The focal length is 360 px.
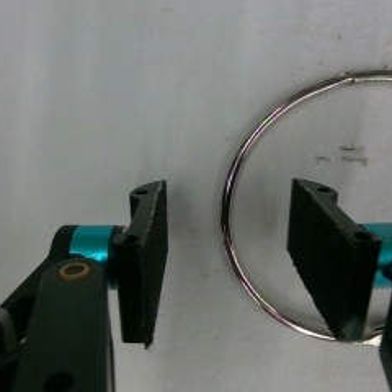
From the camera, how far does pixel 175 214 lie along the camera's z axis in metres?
0.117

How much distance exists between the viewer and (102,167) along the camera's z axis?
0.116m

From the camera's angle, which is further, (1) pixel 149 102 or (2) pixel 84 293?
(1) pixel 149 102

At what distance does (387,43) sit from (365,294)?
0.079 metres

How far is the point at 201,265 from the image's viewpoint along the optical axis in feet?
0.390

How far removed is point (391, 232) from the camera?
0.074 m

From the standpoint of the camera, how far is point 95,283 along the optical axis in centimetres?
6.3

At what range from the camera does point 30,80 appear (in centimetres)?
11.2

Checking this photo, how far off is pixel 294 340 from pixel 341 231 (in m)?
0.068

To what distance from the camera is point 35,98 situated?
0.372ft

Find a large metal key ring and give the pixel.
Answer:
[343,203]

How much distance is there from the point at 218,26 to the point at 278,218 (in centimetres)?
6.2

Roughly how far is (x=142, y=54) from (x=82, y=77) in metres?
0.021

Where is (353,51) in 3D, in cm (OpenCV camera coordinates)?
(4.7, -4.3, 10.6)

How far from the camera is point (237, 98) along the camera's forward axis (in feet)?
0.361

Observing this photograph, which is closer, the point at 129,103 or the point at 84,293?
the point at 84,293

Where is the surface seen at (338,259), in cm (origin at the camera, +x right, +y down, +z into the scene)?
(2.8, 1.2, 6.9)

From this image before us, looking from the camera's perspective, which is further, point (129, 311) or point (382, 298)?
point (382, 298)
